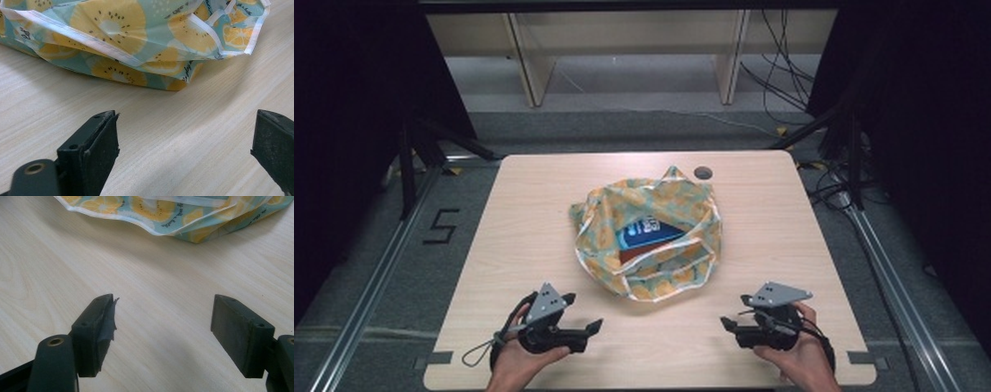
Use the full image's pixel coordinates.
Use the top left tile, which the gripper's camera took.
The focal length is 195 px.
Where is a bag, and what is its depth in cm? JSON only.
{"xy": [129, 40], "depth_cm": 12.2}
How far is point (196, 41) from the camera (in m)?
0.137
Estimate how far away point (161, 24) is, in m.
0.128
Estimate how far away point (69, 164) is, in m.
0.063
